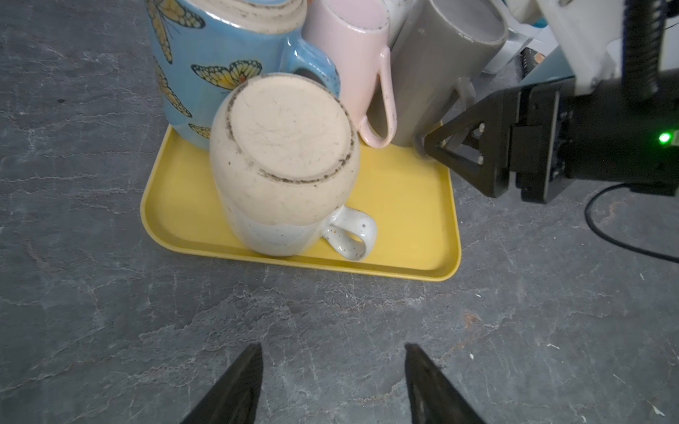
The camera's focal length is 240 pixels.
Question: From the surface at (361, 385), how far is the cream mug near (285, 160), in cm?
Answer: Just about 16.5 centimeters.

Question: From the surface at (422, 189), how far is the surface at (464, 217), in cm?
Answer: Just about 5.7 centimeters.

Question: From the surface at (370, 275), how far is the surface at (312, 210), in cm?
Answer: Just about 11.2 centimeters.

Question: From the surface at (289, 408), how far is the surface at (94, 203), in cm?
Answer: Just about 19.5 centimeters.

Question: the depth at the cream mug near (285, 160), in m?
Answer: It's roughly 0.121 meters from the lens.

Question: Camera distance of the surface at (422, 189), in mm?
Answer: The camera is 265 millimeters from the surface at (422, 189).

